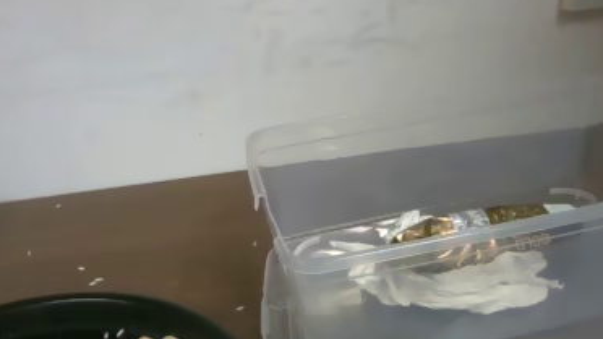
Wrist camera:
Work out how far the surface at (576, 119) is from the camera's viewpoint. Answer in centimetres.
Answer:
About 47.9 cm
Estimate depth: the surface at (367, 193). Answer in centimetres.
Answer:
About 48.0 cm
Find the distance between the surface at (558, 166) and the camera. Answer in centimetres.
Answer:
About 49.5 cm
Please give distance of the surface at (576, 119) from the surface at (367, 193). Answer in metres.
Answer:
About 0.202 m
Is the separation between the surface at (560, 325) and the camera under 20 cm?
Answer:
Nope
